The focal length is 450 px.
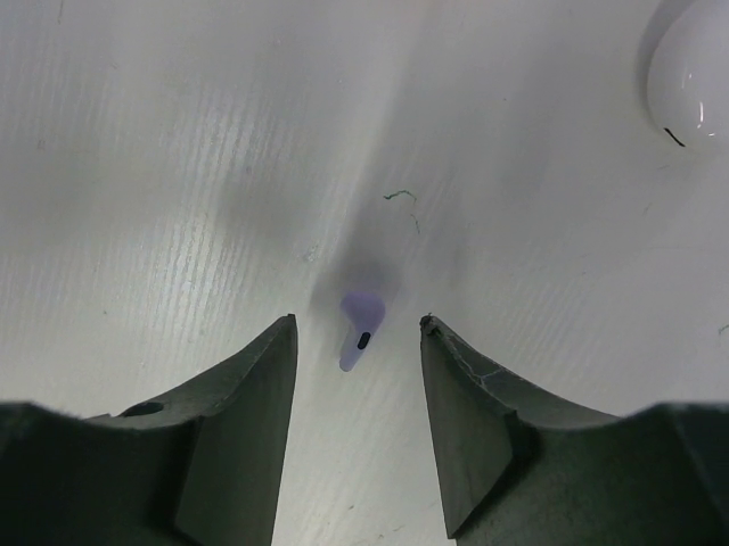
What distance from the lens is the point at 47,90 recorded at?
0.145 meters

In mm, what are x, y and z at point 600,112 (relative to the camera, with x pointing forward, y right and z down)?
(143, 77, -53)

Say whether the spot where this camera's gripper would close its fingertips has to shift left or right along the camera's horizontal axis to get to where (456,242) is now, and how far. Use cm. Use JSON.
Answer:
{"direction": "right", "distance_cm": 3.4}

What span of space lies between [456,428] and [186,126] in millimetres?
126

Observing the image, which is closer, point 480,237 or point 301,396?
point 480,237

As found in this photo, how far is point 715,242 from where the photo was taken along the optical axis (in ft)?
0.509

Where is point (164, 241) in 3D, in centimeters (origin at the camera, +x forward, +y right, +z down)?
(16.0, -7.2, -1.2)

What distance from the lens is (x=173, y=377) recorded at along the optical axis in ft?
0.578

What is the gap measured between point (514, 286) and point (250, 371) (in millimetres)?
105

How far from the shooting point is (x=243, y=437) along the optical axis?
81 mm

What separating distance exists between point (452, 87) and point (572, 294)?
0.085 metres

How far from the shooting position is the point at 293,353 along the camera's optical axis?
0.135 meters

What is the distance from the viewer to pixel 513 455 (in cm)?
6.0

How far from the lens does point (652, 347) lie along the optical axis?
16.8cm

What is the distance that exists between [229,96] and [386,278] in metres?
0.081

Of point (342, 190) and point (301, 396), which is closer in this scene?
point (342, 190)

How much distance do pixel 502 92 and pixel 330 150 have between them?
5.9 centimetres

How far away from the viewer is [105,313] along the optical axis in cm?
16.9

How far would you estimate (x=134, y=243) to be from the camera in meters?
0.160

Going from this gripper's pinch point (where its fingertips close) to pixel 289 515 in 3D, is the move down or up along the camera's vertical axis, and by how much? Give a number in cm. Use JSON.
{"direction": "down", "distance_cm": 9.0}

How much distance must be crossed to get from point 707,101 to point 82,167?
0.199 metres

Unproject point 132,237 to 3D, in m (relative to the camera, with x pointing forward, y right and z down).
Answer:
(0.160, -0.084, -0.013)

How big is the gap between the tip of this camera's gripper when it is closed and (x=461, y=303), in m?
0.041

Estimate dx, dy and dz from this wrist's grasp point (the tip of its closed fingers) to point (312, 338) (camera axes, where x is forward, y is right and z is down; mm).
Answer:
(20, -18, 8)
